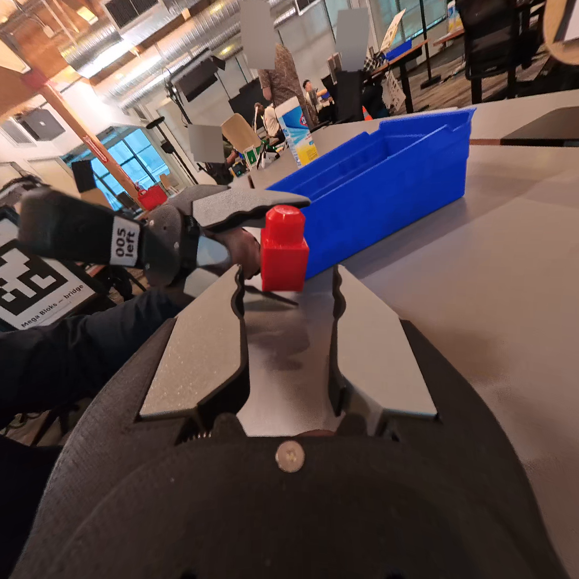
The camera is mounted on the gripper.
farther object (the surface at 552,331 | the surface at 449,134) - the surface at 449,134
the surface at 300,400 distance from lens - 221 mm
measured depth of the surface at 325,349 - 251 mm
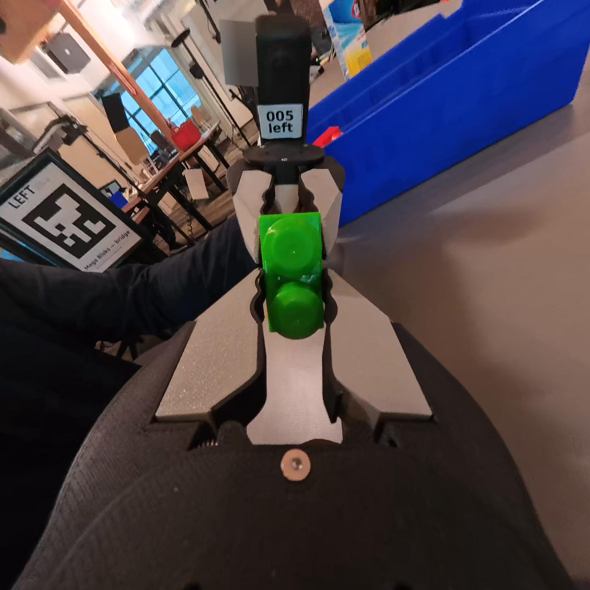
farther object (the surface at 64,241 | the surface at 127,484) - the surface at 64,241
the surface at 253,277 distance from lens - 120 mm
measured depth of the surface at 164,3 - 4219 mm
